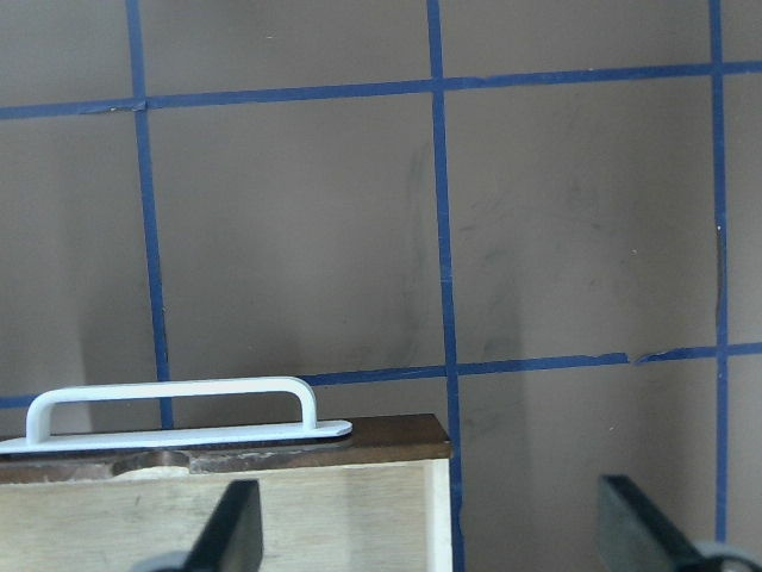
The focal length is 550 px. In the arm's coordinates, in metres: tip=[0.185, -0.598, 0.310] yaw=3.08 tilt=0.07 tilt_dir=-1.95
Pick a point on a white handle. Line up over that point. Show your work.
White handle: at (38, 416)
Where the gripper would land: (390, 345)
Error right in the image ≈ -0.209 m
Error up in the image ≈ -0.018 m
Image right, in the arm's axes = (cos(yaw), sin(yaw)) = (cos(3.08), sin(3.08)) = (-0.998, 0.062)
Image up, in the arm's axes = (-sin(yaw), cos(yaw)) = (-0.062, -0.998)
Move = error right × image right + error up × image up = -0.209 × (-0.998, 0.062) + (-0.018) × (-0.062, -0.998) = (0.210, 0.005) m
Target = tip + move = (0.185, -0.598) + (0.210, 0.005) = (0.395, -0.593) m
Distance to move = √(0.210² + 0.005²) = 0.210 m
Lined up before the move (within 0.02 m)? 0.210 ≥ 0.02, so no
